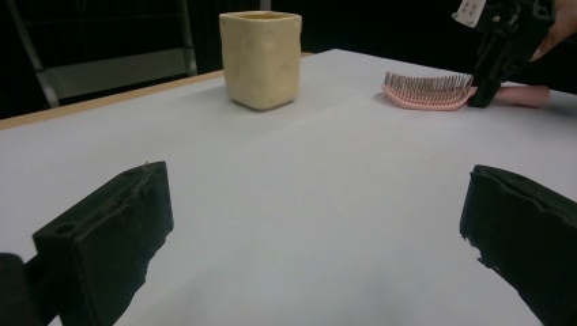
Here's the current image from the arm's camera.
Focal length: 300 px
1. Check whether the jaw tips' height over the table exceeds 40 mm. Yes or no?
yes
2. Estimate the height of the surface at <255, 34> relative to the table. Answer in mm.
96
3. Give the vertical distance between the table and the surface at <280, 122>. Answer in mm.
0
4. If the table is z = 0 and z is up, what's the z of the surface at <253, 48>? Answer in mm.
81
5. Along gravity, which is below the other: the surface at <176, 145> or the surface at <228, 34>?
surface at <176, 145>
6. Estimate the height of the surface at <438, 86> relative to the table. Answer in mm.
22
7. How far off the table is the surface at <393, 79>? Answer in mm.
25
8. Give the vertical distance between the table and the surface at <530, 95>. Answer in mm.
19
